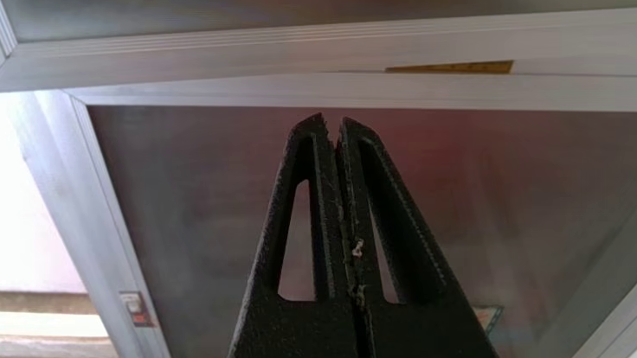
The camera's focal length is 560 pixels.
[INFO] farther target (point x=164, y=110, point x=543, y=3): point x=164, y=110
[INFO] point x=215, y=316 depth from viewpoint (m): 0.690
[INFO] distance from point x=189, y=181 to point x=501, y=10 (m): 0.291
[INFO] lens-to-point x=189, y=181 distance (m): 0.499
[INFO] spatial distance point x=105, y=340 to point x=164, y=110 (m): 0.873
